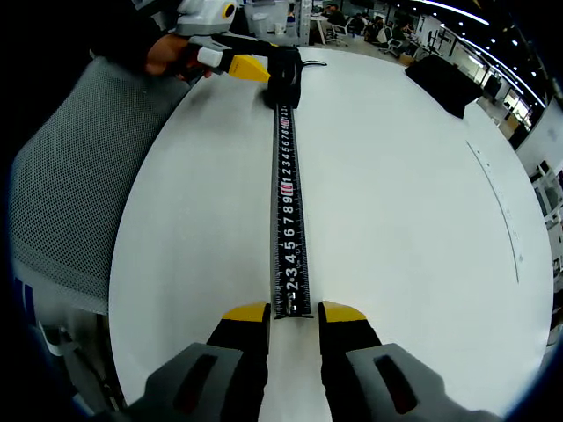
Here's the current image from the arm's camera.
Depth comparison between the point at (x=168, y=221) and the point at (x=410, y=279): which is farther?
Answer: the point at (x=168, y=221)
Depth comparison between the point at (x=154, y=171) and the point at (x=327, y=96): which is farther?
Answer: the point at (x=327, y=96)
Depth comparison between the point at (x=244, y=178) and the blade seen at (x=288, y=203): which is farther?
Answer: the point at (x=244, y=178)
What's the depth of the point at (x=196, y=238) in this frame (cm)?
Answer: 15.0 cm
